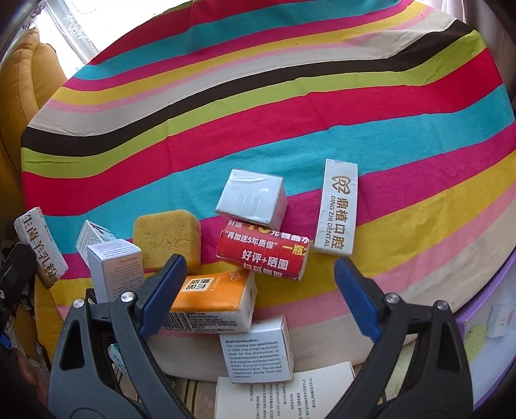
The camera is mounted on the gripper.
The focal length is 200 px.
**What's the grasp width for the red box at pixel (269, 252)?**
around 2.7 centimeters

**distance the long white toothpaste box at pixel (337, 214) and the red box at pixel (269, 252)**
around 6.3 centimeters

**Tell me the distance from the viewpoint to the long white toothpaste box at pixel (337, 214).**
around 14.2 centimeters

